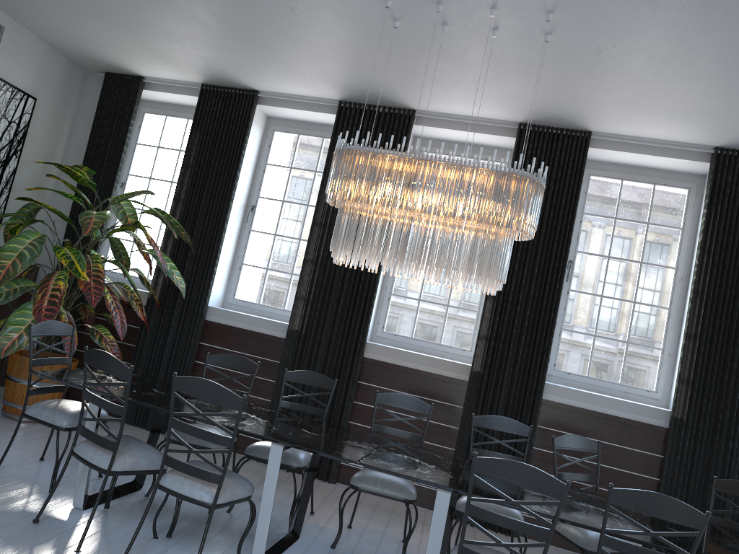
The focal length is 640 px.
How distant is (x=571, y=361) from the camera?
215 inches

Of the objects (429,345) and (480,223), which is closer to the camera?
(480,223)

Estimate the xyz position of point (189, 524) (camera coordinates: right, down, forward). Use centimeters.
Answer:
(-106, 161, 377)

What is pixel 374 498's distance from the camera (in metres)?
5.21

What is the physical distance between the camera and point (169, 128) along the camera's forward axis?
22.3 feet

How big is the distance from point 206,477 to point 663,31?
11.1ft

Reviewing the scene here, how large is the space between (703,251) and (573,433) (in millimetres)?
1742

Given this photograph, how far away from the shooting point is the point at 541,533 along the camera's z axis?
105 inches

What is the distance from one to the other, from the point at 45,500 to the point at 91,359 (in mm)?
1002

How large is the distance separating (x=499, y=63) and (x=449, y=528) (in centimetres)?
303

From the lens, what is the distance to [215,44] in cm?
518

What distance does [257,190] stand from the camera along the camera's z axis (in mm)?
6404

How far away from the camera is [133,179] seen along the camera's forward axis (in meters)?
6.81

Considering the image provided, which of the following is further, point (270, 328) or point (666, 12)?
point (270, 328)

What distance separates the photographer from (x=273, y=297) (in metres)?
6.21

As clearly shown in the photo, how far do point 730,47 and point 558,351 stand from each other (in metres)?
2.81

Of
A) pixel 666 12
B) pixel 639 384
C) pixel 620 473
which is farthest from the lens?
pixel 639 384

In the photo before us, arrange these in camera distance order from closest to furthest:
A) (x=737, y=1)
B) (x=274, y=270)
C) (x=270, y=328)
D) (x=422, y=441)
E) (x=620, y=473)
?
(x=737, y=1) < (x=422, y=441) < (x=620, y=473) < (x=270, y=328) < (x=274, y=270)

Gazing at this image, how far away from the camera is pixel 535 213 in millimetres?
3528

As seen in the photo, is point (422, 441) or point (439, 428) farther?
point (439, 428)

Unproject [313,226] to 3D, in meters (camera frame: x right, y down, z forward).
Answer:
(-0.50, -0.23, 5.76)

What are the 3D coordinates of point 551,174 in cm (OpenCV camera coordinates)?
(152, -64, 533)

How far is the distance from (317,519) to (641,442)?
254cm
